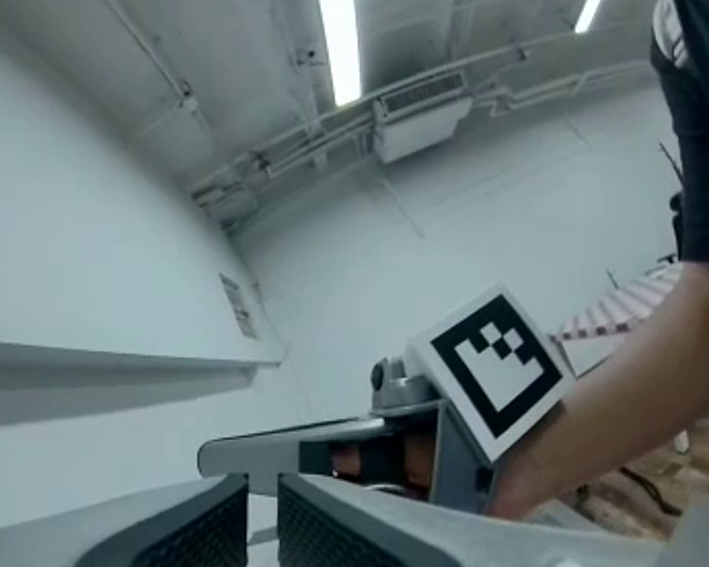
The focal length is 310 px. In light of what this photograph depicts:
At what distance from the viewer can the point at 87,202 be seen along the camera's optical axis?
3.128 feet

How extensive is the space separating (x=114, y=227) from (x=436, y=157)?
3239mm

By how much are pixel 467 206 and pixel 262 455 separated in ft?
11.45

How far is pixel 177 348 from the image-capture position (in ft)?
3.79

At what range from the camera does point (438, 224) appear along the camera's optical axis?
10.637 ft

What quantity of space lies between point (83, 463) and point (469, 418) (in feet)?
3.29

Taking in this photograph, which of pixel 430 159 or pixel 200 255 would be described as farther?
pixel 430 159

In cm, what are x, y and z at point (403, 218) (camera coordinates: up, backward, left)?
(66.6, -327.1, -51.5)

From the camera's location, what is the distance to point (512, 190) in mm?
3303

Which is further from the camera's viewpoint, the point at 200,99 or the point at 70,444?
the point at 200,99

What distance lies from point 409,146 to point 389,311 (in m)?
1.71

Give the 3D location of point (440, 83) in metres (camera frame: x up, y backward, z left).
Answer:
(1.829, -2.706, -0.856)

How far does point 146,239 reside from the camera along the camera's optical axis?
1.35 meters

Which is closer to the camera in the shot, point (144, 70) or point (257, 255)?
point (144, 70)

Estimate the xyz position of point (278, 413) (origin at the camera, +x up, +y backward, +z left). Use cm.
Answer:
(-109.2, -238.0, 60.3)

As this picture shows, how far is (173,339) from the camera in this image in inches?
45.66

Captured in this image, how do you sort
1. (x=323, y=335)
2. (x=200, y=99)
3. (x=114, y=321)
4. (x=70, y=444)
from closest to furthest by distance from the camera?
(x=70, y=444)
(x=114, y=321)
(x=200, y=99)
(x=323, y=335)

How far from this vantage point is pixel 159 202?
174.3 cm

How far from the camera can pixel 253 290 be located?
120.08 inches

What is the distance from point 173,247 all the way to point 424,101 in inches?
98.42

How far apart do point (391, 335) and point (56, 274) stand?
2.71 m

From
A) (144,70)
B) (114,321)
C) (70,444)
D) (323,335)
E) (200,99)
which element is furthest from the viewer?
(323,335)

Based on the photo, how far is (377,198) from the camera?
10.942 ft
